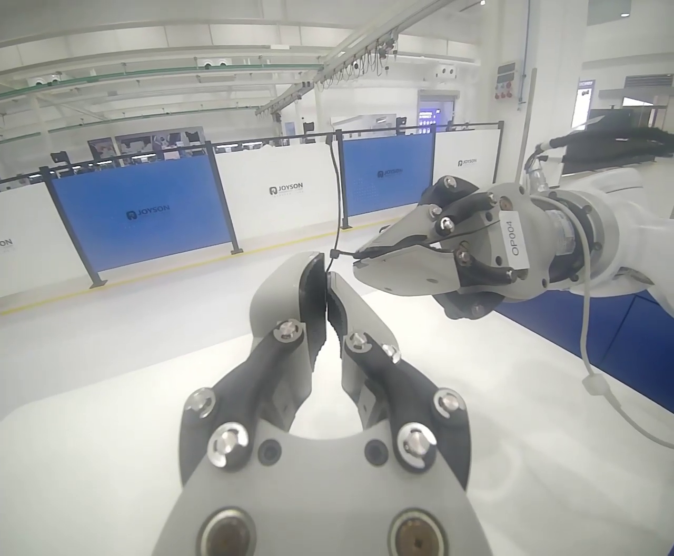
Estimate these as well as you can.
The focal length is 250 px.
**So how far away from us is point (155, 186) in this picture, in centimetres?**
roughly 255.3 cm

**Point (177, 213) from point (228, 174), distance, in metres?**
roughly 0.701 m

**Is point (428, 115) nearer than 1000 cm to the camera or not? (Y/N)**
Y

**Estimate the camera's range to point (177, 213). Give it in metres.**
roughly 2.728 m

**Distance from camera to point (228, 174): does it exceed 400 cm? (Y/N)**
N

